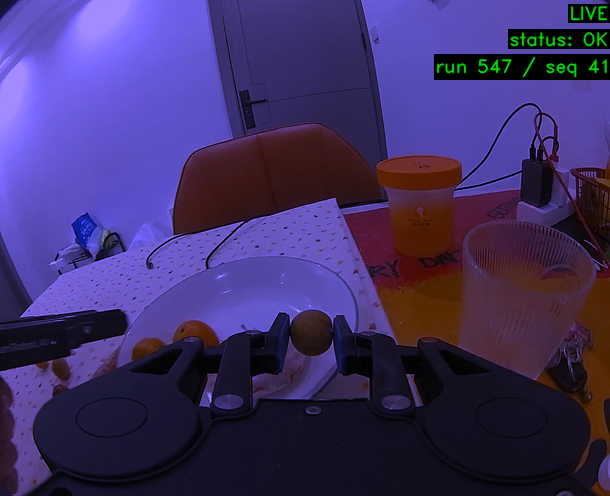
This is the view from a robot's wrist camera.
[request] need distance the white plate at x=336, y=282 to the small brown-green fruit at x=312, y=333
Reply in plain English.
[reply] Straight line: 4.6 inches.
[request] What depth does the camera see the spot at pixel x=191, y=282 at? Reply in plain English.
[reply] Approximately 10.9 inches.
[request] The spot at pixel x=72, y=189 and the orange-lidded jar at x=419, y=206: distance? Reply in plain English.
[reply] Around 86.1 inches, point to point.
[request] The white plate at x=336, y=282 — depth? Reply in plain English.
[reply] 9.2 inches.
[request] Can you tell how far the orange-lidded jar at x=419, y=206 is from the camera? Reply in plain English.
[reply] 11.1 inches or so.
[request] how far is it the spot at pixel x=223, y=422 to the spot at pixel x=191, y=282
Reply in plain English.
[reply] 9.9 inches or so.
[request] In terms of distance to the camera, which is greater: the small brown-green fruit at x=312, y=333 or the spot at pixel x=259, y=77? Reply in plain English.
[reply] The spot at pixel x=259, y=77 is deeper.
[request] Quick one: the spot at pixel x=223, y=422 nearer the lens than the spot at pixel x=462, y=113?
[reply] yes
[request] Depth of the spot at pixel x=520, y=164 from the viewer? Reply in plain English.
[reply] Estimated at 22.6 inches.
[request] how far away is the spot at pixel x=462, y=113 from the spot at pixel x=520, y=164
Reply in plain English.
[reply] Just about 11.7 inches.
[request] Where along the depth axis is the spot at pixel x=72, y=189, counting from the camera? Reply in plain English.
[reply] 56.6 inches.
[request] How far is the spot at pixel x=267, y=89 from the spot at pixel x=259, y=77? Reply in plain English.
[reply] roughly 3.4 inches
